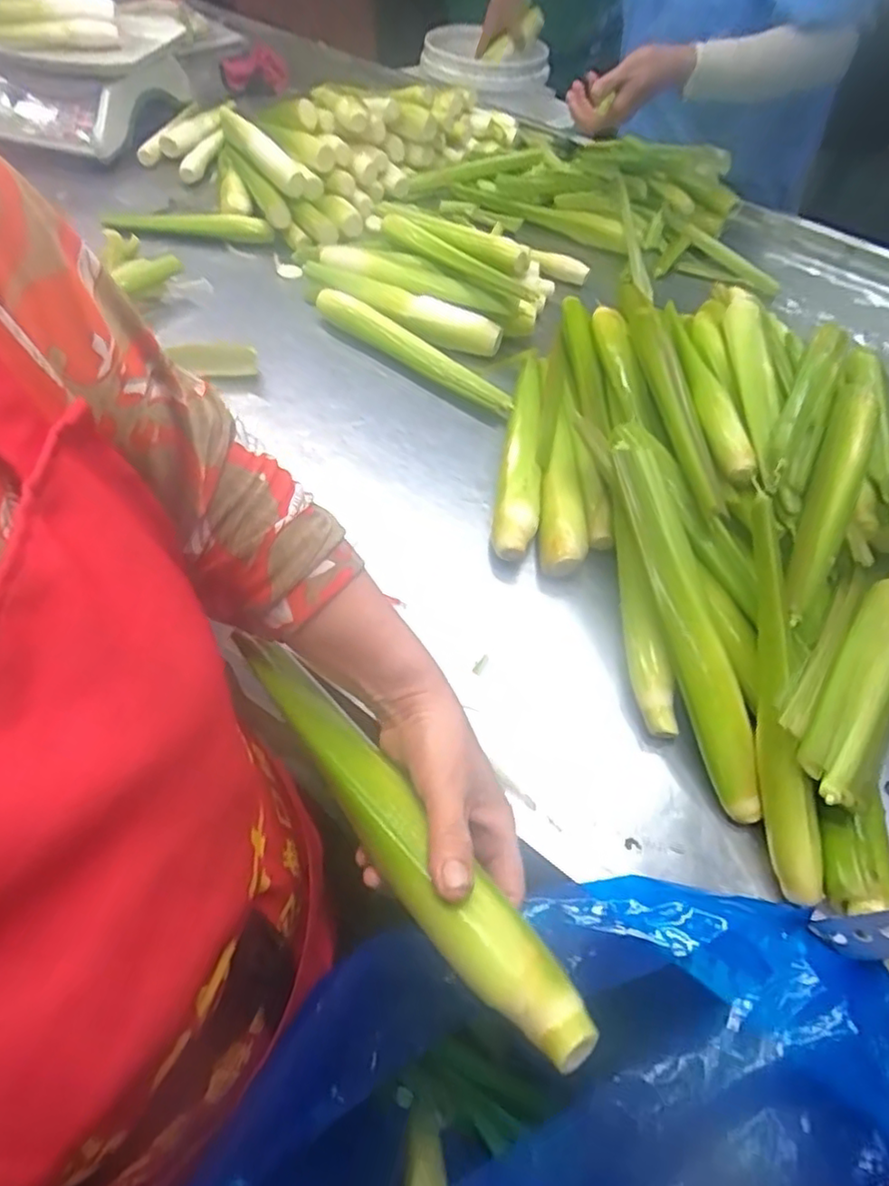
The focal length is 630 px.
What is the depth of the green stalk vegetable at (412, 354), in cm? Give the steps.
Opposite edges: (315, 296), (512, 408)
Actual size ≈ 27.3 cm
Apparent size = √((512 − 315)² + (408 − 296)²) = 227 px
Depth = focal length × actual size ÷ apparent size = 630 × 27.3 ÷ 227 = 75.8 cm
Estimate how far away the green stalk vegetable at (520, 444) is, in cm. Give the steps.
Opposite edges: (536, 355), (510, 563)
Actual size ≈ 22.5 cm
Apparent size = √((536 − 510)² + (563 − 355)²) = 210 px
Depth = focal length × actual size ÷ apparent size = 630 × 22.5 ÷ 210 = 67.5 cm
